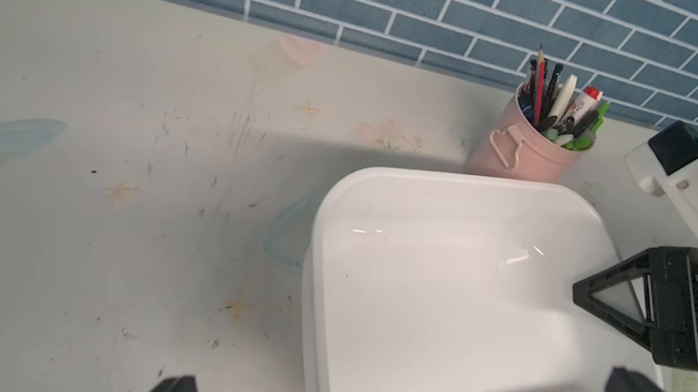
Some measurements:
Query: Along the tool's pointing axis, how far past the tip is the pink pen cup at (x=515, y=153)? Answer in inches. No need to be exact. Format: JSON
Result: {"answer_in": 13}
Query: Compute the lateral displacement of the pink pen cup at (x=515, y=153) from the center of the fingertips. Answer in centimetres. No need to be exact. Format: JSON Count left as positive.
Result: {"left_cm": -12}
